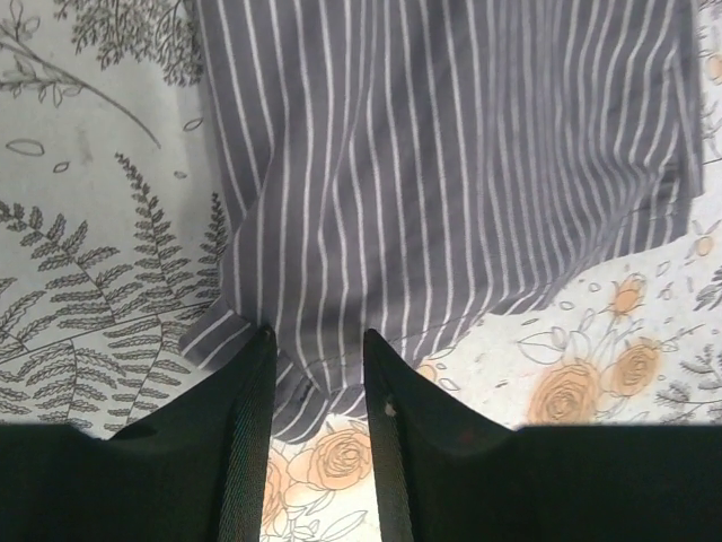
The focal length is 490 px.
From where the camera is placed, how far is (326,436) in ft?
0.582

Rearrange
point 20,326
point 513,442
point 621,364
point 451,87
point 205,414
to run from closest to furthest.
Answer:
point 513,442
point 205,414
point 20,326
point 451,87
point 621,364

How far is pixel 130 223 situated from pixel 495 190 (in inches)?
4.75

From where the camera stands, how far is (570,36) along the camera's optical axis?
0.174m

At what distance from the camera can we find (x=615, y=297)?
218 mm

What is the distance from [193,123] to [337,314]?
0.074m

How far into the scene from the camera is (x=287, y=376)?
0.162 meters

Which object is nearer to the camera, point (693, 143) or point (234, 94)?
point (234, 94)

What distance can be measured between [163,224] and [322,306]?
0.183 feet

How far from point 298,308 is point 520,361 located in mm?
103

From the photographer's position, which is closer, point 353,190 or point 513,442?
point 513,442

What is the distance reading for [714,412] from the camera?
0.877ft

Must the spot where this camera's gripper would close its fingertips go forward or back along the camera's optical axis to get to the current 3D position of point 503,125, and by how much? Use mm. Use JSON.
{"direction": "forward", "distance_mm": 21}

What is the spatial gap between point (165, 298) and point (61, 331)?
3.0 cm

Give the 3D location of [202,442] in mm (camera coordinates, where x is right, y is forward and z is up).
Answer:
(-22, 65, -24)

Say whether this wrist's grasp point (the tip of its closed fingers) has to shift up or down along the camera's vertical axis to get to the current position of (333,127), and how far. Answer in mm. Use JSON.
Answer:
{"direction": "up", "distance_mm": 64}

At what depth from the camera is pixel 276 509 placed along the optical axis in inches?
6.95

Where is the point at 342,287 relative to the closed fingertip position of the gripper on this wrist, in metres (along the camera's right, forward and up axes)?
(0.006, 0.013, 0.015)

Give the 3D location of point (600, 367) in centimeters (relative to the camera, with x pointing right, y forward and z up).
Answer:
(10.8, 22.5, -4.4)

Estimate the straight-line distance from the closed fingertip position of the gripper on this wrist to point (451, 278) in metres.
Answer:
0.054

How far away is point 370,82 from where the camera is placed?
0.497 feet

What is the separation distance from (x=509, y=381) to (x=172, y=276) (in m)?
0.141

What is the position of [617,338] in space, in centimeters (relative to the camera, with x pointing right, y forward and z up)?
(11.5, 22.5, -3.0)

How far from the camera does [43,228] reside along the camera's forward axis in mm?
127

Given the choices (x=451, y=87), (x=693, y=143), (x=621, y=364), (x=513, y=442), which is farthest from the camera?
(x=621, y=364)

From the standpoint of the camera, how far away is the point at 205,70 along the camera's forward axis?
0.440 feet

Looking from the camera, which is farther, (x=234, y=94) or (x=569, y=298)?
(x=569, y=298)
